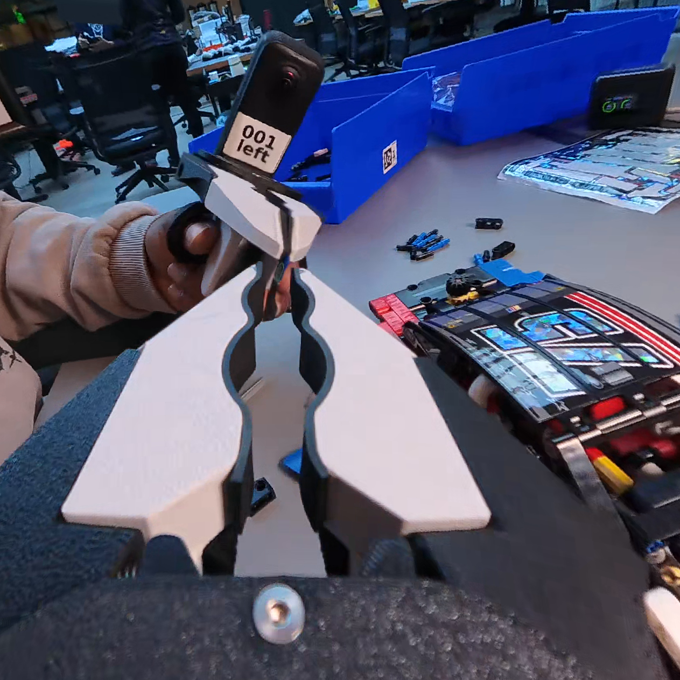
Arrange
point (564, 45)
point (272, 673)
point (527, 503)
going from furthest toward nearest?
point (564, 45)
point (527, 503)
point (272, 673)

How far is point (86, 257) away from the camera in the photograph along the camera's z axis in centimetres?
30.6

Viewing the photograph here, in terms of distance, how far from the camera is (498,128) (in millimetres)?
608

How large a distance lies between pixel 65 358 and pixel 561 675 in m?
0.397

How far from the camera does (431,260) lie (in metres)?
0.388

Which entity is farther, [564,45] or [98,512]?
[564,45]

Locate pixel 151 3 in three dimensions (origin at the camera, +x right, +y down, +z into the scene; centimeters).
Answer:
(-176.3, -313.5, 358.4)

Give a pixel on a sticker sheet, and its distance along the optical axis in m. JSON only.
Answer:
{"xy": [637, 163], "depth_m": 0.458}

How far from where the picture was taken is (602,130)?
0.568 m

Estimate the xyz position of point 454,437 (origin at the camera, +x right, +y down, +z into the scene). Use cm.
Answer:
(1.9, 1.6, 8.1)

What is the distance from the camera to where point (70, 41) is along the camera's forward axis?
3.025 metres

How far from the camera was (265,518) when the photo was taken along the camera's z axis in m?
0.220

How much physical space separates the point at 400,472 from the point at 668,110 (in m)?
0.675

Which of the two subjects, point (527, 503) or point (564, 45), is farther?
point (564, 45)

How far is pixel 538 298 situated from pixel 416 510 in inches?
6.90

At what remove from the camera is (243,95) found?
0.257 metres

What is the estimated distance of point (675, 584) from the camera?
15.2cm

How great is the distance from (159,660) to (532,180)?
51.7 cm
